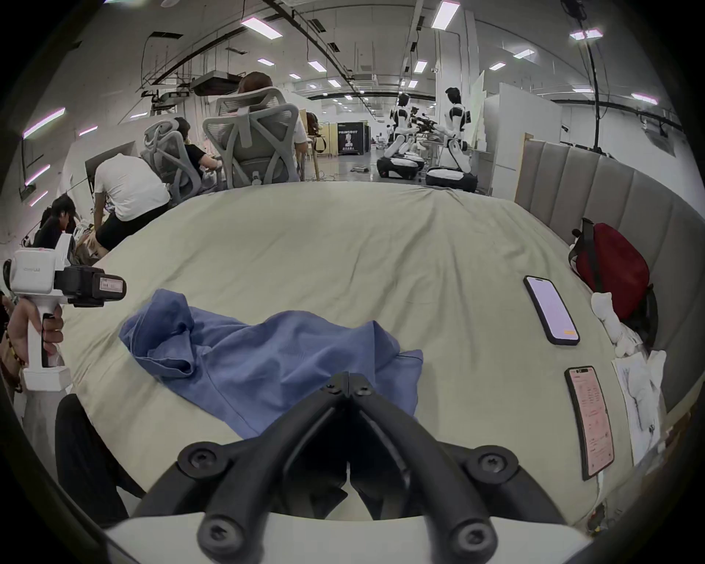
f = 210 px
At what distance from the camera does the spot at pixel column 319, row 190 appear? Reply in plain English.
Measured from the camera, the spot at pixel column 319, row 190 is 80.7 centimetres away.
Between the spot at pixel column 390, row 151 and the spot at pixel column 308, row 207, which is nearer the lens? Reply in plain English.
Measured from the camera, the closer of the spot at pixel column 308, row 207 and the spot at pixel column 390, row 151 is the spot at pixel column 308, row 207.
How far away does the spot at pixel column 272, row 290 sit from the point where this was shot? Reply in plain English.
Looking through the camera, the spot at pixel column 272, row 290 is about 31.3 centimetres away.
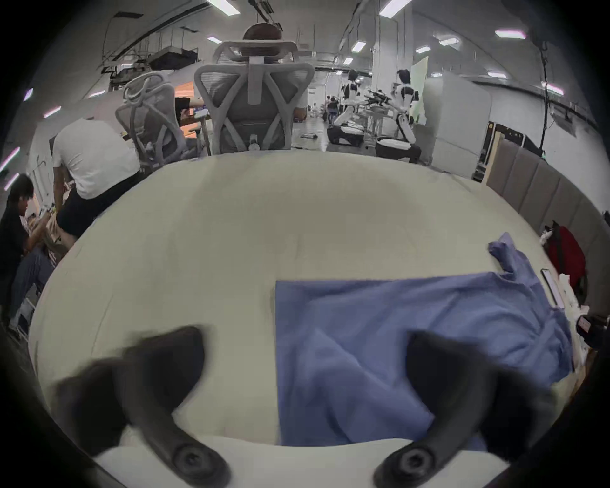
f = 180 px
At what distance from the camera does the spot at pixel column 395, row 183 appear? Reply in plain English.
Measured from the camera, the spot at pixel column 395, row 183 is 52.0 centimetres away.
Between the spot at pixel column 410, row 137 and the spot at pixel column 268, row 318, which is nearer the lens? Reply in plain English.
Measured from the camera, the closer of the spot at pixel column 268, row 318 and the spot at pixel column 410, row 137 is the spot at pixel column 268, row 318.
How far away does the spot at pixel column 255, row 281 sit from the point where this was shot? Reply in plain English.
Looking through the camera, the spot at pixel column 255, row 281 is about 23.6 centimetres away.
